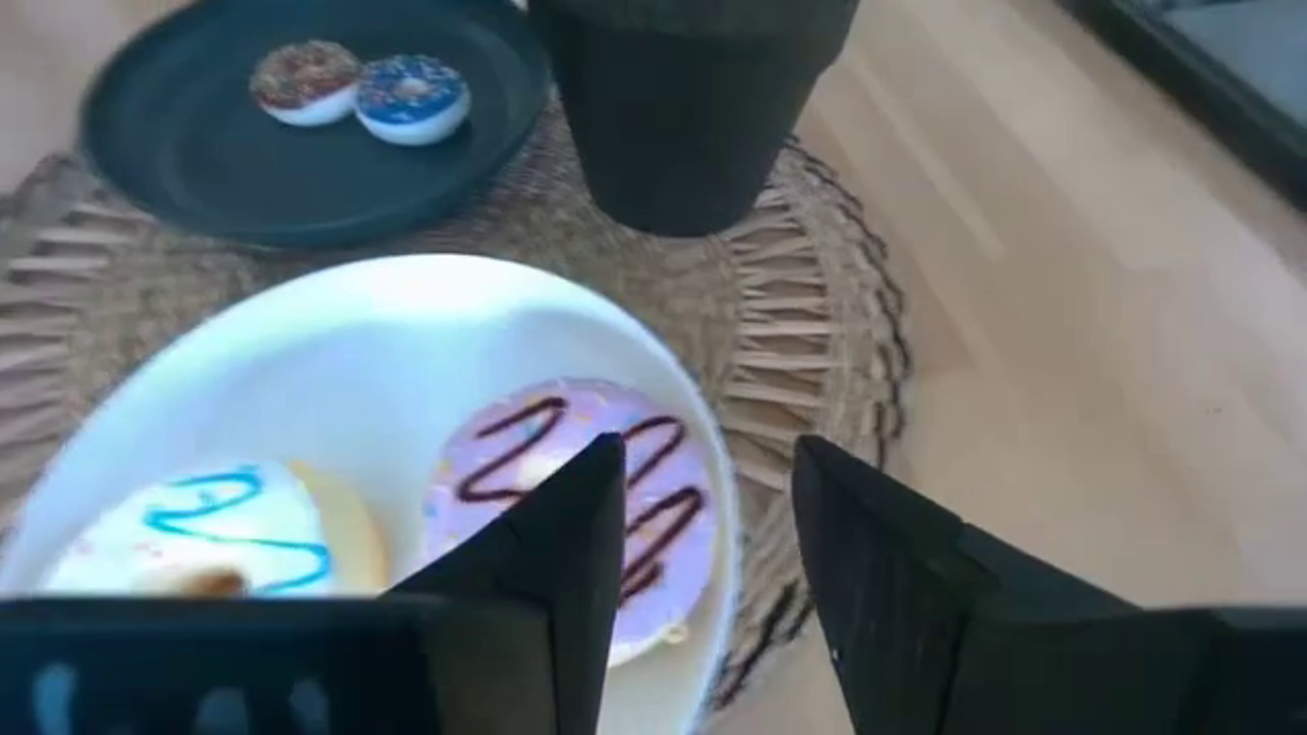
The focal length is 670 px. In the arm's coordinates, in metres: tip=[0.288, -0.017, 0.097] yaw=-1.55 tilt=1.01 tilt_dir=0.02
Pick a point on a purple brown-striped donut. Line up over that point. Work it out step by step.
Purple brown-striped donut: at (491, 462)
Going straight down, the gripper lands at: (692, 617)
Error right in the picture ≈ -0.055 m
Error up in the picture ≈ 0.037 m
Picture right, in the arm's axes = (cos(yaw), sin(yaw)) = (cos(-1.55), sin(-1.55)) = (0.021, -1.000)
Picture up, in the arm's axes = (-sin(yaw), cos(yaw)) = (1.000, 0.021)
Move = error right × picture right + error up × picture up = -0.055 × (0.021, -1.000) + 0.037 × (1.000, 0.021) = (0.036, 0.056) m
New position = tip + move = (0.288, -0.017) + (0.036, 0.056) = (0.324, 0.039) m
Distance to move = √(0.036² + 0.056²) = 0.067 m
Lined up already (within 0.02 m)? 0.067 ≥ 0.02, so no
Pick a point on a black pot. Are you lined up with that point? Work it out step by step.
Black pot: at (685, 103)
Going straight down, the gripper lands at: (692, 617)
Error right in the picture ≈ -0.001 m
Error up in the picture ≈ 0.149 m
Picture right, in the arm's axes = (cos(yaw), sin(yaw)) = (cos(-1.55), sin(-1.55)) = (0.021, -1.000)
Picture up, in the arm's axes = (-sin(yaw), cos(yaw)) = (1.000, 0.021)
Move = error right × picture right + error up × picture up = -0.001 × (0.021, -1.000) + 0.149 × (1.000, 0.021) = (0.149, 0.004) m
New position = tip + move = (0.288, -0.017) + (0.149, 0.004) = (0.437, -0.013) m
Distance to move = √(0.149² + 0.004²) = 0.149 m
Lined up (within 0.02 m)? 0.149 ≥ 0.02, so no
